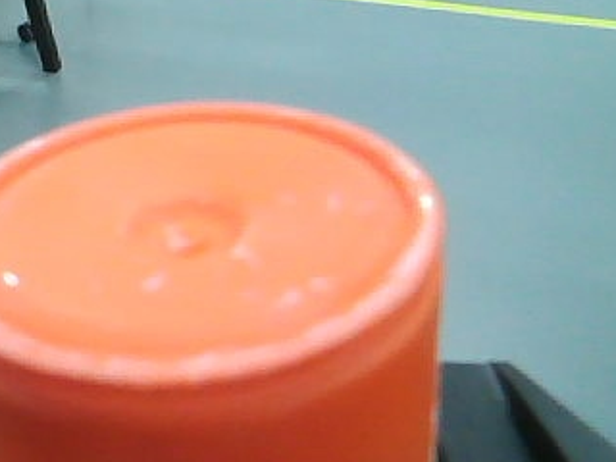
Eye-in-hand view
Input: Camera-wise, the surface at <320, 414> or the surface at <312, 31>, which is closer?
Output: The surface at <320, 414>.
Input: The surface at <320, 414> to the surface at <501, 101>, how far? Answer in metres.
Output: 2.29 metres.
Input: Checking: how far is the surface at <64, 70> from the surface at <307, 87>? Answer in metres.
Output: 0.62 metres.
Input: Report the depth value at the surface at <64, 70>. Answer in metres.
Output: 2.36 metres.
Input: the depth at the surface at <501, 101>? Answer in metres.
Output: 2.30 metres.
